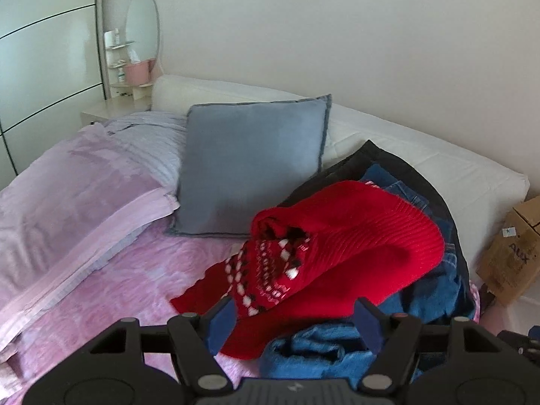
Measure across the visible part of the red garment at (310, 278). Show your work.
True size ≈ 20.6 cm
Opposite edges: (279, 207), (328, 318)
Size in the image = √((328 − 279)² + (318 − 207)²) = 121 px
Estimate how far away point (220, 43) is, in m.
0.935
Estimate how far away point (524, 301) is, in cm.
56.8
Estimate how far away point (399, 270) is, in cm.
38.9
